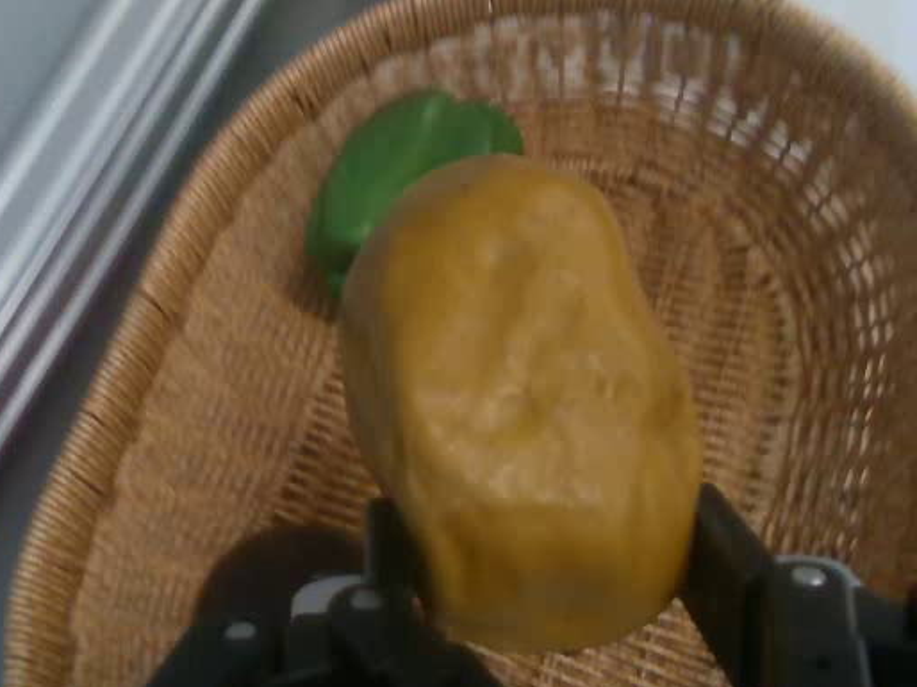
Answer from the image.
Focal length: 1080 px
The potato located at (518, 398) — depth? Roughly 15.8cm from the viewpoint.
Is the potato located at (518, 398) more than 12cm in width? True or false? false
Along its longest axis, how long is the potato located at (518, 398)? I'd put the potato located at (518, 398) at 8.1cm.
